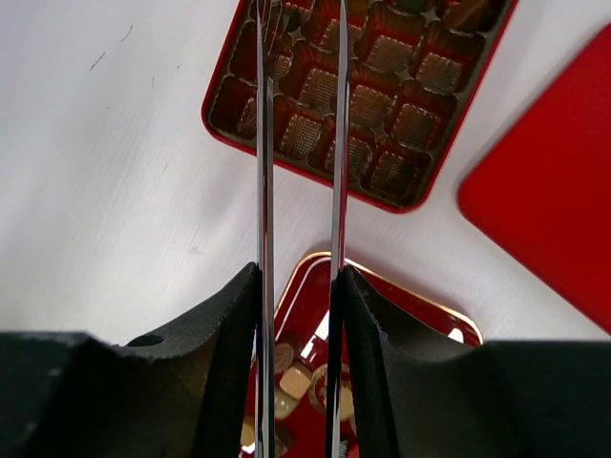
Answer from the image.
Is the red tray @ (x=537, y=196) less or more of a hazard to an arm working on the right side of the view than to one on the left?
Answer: more
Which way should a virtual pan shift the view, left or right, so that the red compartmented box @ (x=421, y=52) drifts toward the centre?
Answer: right
